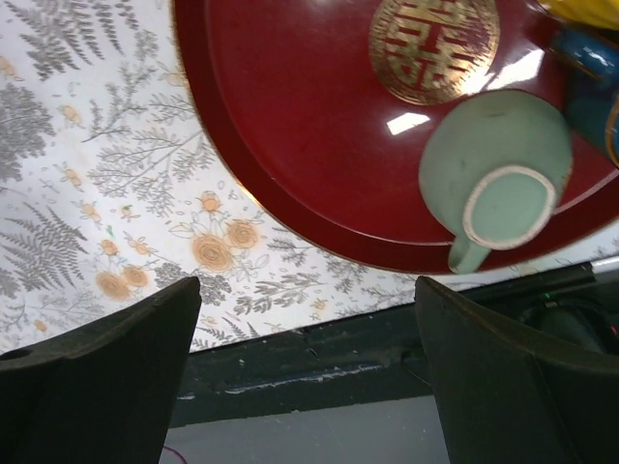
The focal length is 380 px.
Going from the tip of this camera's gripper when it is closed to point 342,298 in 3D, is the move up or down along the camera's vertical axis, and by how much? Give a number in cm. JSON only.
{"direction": "down", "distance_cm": 3.7}

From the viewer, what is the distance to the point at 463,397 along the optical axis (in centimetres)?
10.1

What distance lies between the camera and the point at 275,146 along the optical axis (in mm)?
275

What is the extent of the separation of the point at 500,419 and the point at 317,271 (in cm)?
25.6

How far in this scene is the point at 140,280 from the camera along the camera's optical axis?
0.399 m

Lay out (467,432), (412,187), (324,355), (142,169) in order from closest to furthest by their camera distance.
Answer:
1. (467,432)
2. (412,187)
3. (142,169)
4. (324,355)

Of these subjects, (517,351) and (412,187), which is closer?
(517,351)

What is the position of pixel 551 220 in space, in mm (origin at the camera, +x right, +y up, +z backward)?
(161, 10, -251)

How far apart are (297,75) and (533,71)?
0.454 ft

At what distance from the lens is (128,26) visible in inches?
10.11

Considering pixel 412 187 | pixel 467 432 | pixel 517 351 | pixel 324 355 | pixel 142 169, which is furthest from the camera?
pixel 324 355

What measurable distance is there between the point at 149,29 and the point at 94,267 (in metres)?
0.261

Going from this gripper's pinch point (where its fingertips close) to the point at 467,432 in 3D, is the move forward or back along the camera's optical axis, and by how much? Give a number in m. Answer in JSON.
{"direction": "back", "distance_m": 0.051}

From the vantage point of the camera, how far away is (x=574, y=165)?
0.233 m

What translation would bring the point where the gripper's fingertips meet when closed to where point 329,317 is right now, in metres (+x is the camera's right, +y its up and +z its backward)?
(0.020, -0.058, -0.212)

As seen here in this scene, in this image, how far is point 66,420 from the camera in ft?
0.226

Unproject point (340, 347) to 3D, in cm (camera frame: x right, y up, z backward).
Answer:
(3.1, -11.3, -38.5)

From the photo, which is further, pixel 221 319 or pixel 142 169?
pixel 221 319

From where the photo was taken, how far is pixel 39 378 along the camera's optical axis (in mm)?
62

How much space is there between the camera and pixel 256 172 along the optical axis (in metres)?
0.281

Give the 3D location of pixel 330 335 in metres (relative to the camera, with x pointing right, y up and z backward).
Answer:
(0.020, -0.100, -0.380)

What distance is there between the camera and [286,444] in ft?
1.679

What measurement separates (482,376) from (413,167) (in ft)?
0.624

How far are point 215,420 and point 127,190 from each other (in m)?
0.350

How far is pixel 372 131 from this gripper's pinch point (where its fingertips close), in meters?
0.143

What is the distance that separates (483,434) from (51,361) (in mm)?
94
